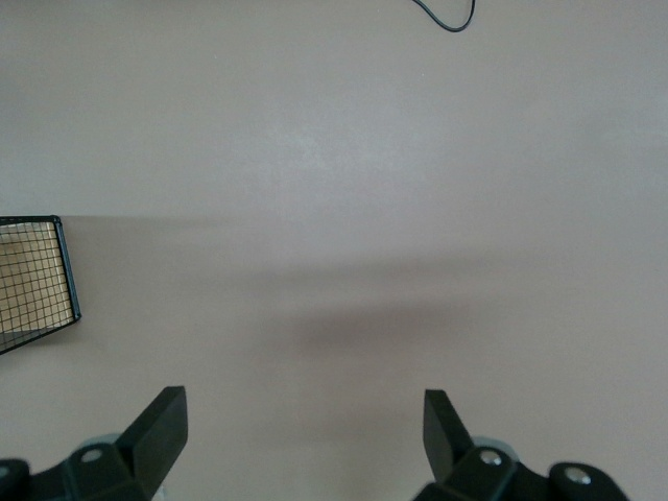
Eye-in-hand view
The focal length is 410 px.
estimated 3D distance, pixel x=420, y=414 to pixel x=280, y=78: 52cm
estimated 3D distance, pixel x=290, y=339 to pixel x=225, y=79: 37cm
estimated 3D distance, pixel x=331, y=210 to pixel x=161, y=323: 30cm
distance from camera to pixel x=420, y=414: 60cm
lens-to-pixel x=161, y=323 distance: 59cm
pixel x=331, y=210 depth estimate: 56cm
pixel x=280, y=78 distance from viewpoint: 54cm
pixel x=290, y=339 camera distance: 59cm
